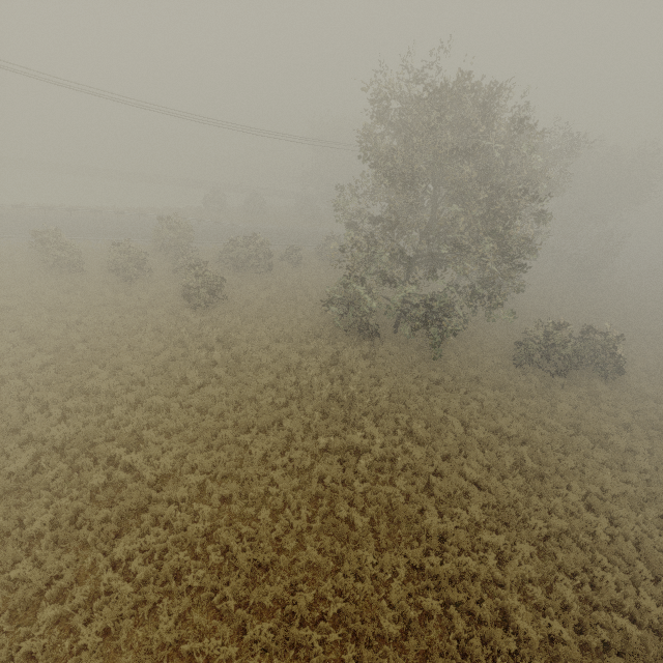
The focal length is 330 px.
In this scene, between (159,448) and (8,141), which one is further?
(8,141)

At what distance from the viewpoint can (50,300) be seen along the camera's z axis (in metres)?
18.6

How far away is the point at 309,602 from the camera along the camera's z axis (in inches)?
352

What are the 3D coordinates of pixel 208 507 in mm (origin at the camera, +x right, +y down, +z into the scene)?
(-3964, 5669, 10703)

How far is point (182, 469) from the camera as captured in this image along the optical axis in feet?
37.7

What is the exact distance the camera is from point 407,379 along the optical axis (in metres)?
18.5

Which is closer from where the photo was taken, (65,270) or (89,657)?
(89,657)

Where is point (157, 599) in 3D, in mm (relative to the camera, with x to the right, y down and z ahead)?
(-4388, 6772, 8383)

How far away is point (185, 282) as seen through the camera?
2069 cm

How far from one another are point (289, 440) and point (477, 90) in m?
17.8

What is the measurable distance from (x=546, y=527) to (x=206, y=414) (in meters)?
13.7

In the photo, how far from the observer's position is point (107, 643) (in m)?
7.61

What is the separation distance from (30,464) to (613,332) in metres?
30.5

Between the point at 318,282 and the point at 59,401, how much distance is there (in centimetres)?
2011

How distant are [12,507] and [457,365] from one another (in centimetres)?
2042

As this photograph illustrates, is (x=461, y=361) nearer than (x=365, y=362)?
No

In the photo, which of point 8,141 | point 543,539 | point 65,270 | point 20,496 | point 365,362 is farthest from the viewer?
point 8,141

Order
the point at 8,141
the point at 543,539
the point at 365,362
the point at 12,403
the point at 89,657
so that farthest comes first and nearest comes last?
the point at 8,141 > the point at 365,362 > the point at 12,403 > the point at 543,539 > the point at 89,657

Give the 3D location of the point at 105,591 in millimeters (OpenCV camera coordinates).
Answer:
(-5751, 6593, 8422)

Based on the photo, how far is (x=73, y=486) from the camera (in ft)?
34.7
